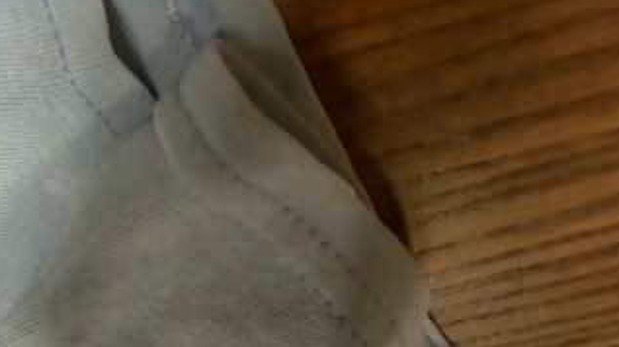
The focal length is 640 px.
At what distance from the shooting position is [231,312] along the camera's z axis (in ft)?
0.37

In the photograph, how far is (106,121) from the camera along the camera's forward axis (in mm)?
106

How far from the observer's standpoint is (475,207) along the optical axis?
0.382 feet

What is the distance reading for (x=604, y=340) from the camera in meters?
0.13

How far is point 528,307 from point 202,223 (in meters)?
0.06

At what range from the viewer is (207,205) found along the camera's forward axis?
10.5cm

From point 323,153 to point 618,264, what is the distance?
5.7 cm

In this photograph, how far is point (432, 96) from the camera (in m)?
0.11

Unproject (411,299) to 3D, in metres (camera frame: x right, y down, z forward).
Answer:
(0.017, 0.022, 0.115)

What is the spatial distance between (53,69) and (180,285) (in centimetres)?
4.3

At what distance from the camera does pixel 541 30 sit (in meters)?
0.10

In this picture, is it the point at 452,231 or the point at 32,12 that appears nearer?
the point at 32,12

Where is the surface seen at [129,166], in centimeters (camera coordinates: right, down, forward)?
(-3.1, -0.1, 10.8)

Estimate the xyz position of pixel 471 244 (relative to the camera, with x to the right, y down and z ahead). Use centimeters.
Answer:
(2.8, 1.3, 12.0)

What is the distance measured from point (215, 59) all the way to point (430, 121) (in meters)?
0.04

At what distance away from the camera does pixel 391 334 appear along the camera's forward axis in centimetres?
11.7

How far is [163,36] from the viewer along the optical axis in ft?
0.33

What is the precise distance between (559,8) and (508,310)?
56 mm

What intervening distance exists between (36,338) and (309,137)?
6.5cm
